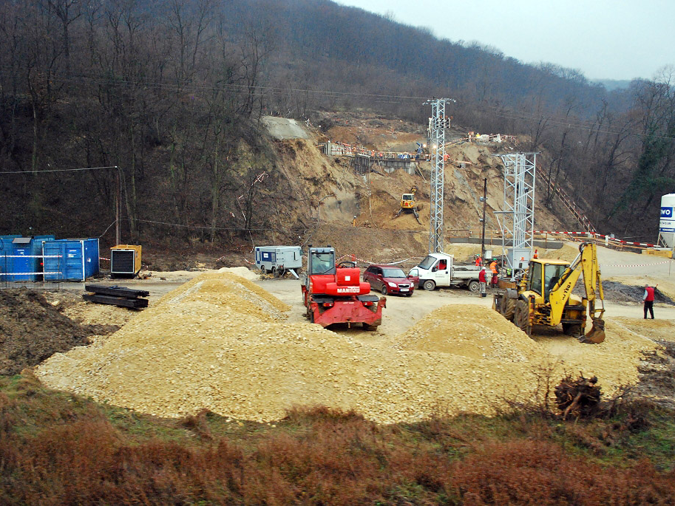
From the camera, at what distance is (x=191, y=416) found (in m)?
9.11

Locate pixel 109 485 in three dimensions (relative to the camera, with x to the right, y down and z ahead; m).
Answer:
(-2.64, 2.69, 6.00)

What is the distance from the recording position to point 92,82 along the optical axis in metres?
40.7

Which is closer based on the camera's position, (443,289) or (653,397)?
(653,397)

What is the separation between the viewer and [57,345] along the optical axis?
13.4 m

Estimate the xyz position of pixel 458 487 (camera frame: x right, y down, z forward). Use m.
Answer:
(1.44, 2.81, 6.17)

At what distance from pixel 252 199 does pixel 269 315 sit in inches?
1024

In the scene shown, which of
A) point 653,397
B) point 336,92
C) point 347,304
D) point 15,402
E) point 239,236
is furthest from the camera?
point 336,92

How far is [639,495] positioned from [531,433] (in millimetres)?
2232

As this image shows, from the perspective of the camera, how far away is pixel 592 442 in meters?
7.98

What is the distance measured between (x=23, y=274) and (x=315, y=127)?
3708cm

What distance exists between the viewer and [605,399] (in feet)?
33.1

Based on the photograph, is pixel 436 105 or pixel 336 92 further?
pixel 336 92

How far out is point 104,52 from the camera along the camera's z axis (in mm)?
42810

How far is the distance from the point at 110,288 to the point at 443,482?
17.2 m

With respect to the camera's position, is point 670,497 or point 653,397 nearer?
point 670,497

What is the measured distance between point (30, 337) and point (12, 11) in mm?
45139

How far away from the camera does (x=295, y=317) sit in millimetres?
19592

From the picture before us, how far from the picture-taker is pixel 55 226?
36.9 m

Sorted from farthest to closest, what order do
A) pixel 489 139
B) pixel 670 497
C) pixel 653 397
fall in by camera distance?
pixel 489 139 > pixel 653 397 > pixel 670 497

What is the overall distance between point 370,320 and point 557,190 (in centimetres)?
5183

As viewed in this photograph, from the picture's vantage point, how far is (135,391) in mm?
10149

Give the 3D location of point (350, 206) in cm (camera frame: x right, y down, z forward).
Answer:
(123, -453, 5015)
